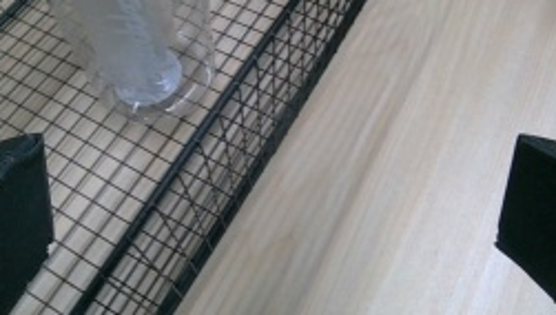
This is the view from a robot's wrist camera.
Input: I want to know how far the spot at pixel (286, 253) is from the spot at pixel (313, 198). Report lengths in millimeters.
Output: About 34 mm.
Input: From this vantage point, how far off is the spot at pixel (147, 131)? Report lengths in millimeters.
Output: Roughly 279 mm.
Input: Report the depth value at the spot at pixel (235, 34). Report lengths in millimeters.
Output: Estimated at 310 mm.
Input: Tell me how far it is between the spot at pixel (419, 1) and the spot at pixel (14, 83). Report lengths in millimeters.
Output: My estimate is 273 mm.
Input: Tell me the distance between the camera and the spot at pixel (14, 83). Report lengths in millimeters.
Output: Looks like 291 mm.
